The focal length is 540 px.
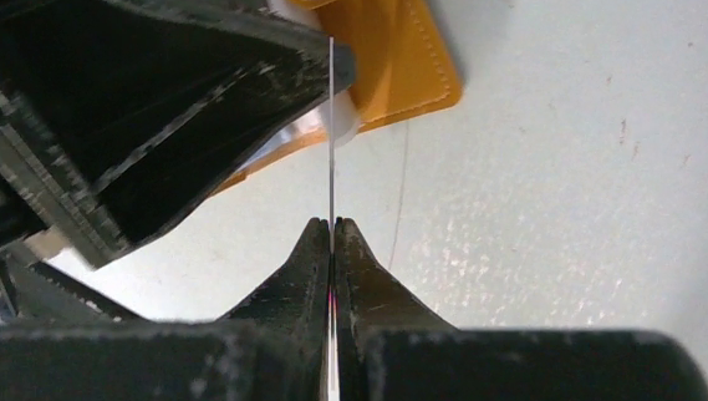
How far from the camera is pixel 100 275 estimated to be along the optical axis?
1.234ft

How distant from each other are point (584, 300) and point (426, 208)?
66 mm

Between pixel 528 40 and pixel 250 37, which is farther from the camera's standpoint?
pixel 528 40

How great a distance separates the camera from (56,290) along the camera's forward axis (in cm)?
42.4

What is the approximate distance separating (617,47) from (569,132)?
0.03 metres

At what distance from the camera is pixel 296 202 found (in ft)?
0.79

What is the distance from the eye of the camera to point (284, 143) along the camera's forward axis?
0.707 feet

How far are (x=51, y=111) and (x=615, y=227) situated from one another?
16.6 centimetres

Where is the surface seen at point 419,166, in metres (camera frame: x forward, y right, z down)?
(0.200, 0.024, -0.013)

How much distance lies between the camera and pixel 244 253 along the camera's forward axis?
281 millimetres

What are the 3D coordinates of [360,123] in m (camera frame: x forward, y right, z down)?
(0.197, 0.002, -0.028)

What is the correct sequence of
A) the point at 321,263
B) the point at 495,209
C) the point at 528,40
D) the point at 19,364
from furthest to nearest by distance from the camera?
the point at 495,209 → the point at 528,40 → the point at 321,263 → the point at 19,364

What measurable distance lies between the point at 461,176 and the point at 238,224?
124mm

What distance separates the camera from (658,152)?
15.9 cm

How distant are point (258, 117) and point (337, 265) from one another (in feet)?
0.18

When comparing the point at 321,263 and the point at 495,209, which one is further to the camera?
the point at 495,209

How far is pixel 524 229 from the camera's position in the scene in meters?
0.20

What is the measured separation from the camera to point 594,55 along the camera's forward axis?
15.2cm

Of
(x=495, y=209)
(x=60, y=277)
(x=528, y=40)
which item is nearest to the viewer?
(x=528, y=40)

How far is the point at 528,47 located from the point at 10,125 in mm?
136

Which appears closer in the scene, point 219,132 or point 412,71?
point 219,132

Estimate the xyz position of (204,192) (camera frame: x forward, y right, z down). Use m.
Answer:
(0.136, -0.038, -0.002)

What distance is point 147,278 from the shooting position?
344mm
